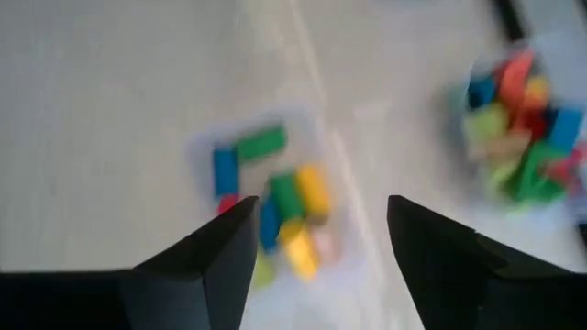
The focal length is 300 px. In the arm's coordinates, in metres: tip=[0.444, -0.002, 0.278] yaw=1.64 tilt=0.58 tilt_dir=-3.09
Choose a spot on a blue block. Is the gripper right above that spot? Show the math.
Blue block: at (225, 164)
Where the gripper would land: (299, 226)
Offset right in the picture: about -0.086 m
Offset up in the picture: about 0.071 m
Picture right, in the arm's axes = (cos(yaw), sin(yaw)) = (cos(1.64), sin(1.64)) = (-0.069, 0.998)
Picture up, in the arm's axes = (-sin(yaw), cos(yaw)) = (-0.998, -0.069)
Move = offset right * picture right + offset up * picture up = -0.086 * (-0.069, 0.998) + 0.071 * (-0.998, -0.069) = (-0.065, -0.091) m
Target = tip + move = (0.444, -0.002) + (-0.065, -0.091) = (0.379, -0.093) m
Length of the move = sqrt((-0.065)^2 + (-0.091)^2) = 0.112 m
Lined up (within 0.02 m)? 0.112 >= 0.02, so no
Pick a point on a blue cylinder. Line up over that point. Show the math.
Blue cylinder: at (270, 218)
Where the gripper would land: (299, 226)
Offset right in the picture: about -0.033 m
Offset up in the picture: about 0.009 m
Picture right, in the arm's axes = (cos(yaw), sin(yaw)) = (cos(1.64), sin(1.64)) = (-0.069, 0.998)
Picture up, in the arm's axes = (-sin(yaw), cos(yaw)) = (-0.998, -0.069)
Move = offset right * picture right + offset up * picture up = -0.033 * (-0.069, 0.998) + 0.009 * (-0.998, -0.069) = (-0.007, -0.034) m
Target = tip + move = (0.444, -0.002) + (-0.007, -0.034) = (0.437, -0.036) m
Length of the move = sqrt((-0.007)^2 + (-0.034)^2) = 0.035 m
Lined up to begin with (within 0.02 m)? 0.035 >= 0.02, so no
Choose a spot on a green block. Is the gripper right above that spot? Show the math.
Green block: at (266, 142)
Where the gripper would land: (299, 226)
Offset right in the picture: about -0.038 m
Offset up in the picture: about 0.098 m
Picture right, in the arm's axes = (cos(yaw), sin(yaw)) = (cos(1.64), sin(1.64)) = (-0.069, 0.998)
Picture up, in the arm's axes = (-sin(yaw), cos(yaw)) = (-0.998, -0.069)
Move = offset right * picture right + offset up * picture up = -0.038 * (-0.069, 0.998) + 0.098 * (-0.998, -0.069) = (-0.095, -0.045) m
Target = tip + move = (0.444, -0.002) + (-0.095, -0.045) = (0.349, -0.047) m
Length of the move = sqrt((-0.095)^2 + (-0.045)^2) = 0.105 m
Lined up (within 0.02 m)? 0.105 >= 0.02, so no
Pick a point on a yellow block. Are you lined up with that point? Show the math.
Yellow block: at (308, 175)
Where the gripper would land: (299, 226)
Offset right in the picture: about 0.011 m
Offset up in the picture: about 0.059 m
Picture right, in the arm's axes = (cos(yaw), sin(yaw)) = (cos(1.64), sin(1.64)) = (-0.069, 0.998)
Picture up, in the arm's axes = (-sin(yaw), cos(yaw)) = (-0.998, -0.069)
Move = offset right * picture right + offset up * picture up = 0.011 * (-0.069, 0.998) + 0.059 * (-0.998, -0.069) = (-0.060, 0.007) m
Target = tip + move = (0.444, -0.002) + (-0.060, 0.007) = (0.384, 0.005) m
Length of the move = sqrt((-0.060)^2 + 0.007^2) = 0.060 m
Lined up (within 0.02 m)? 0.060 >= 0.02, so no
